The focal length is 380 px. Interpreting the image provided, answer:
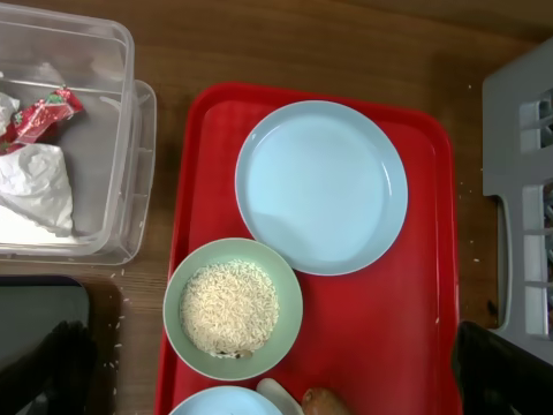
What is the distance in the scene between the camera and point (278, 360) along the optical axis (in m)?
0.318

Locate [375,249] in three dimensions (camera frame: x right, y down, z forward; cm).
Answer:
(10.2, 4.4, 38.8)

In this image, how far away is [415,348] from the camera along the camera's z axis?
0.390 metres

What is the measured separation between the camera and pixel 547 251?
14.31 inches

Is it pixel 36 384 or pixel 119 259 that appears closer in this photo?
pixel 36 384

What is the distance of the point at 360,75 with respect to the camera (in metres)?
0.444

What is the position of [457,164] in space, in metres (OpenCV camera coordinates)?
(0.216, -0.051, 0.444)

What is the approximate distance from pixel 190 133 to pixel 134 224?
106 mm

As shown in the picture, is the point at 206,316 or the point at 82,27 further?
the point at 206,316

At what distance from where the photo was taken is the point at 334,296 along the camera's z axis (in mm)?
384

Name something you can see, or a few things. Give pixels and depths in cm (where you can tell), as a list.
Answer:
- red wrapper (44, 115): 34.7 cm
- clear tub (123, 137)

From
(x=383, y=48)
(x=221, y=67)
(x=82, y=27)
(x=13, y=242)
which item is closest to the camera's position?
(x=82, y=27)

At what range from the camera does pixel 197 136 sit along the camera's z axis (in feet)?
1.270

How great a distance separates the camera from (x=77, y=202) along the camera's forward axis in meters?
0.353

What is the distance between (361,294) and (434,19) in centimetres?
36.5

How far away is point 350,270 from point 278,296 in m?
0.077

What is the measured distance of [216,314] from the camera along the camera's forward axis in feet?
1.130

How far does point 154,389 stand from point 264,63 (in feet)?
1.160
